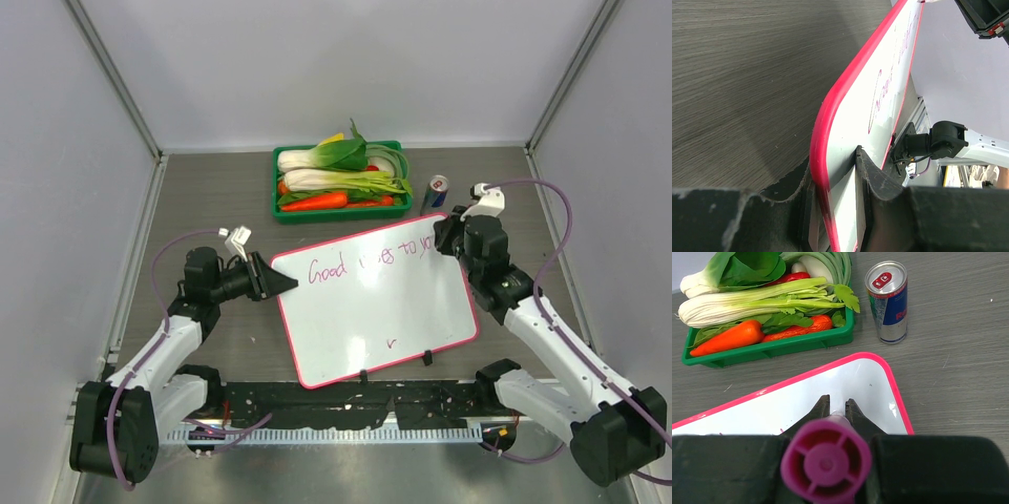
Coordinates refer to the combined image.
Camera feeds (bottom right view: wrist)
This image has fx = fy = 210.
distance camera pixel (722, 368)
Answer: Around 18.4 in.
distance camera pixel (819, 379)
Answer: Around 7.7 in.
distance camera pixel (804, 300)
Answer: Around 14.2 in.
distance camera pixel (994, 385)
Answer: Around 11.8 in.
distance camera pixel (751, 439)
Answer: Around 1.3 in.
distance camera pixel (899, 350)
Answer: Around 14.1 in.
